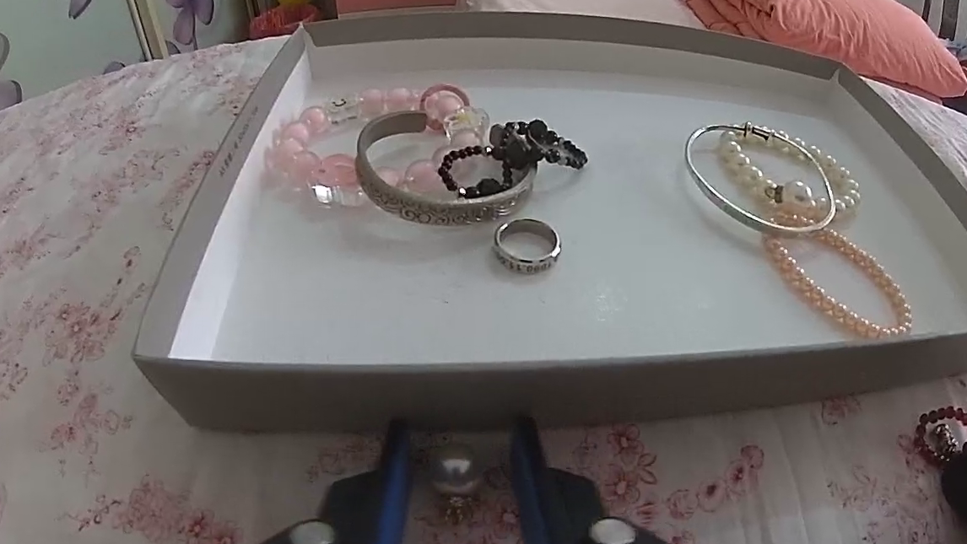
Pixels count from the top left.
1. Turning the picture 90 degrees anticlockwise into portrait, which half would hold the white tray at (289, 314), the bottom or top?
bottom
2. In a per-half count of items, which half's total, right or left, does the white tray at (289, 314) add to?
left
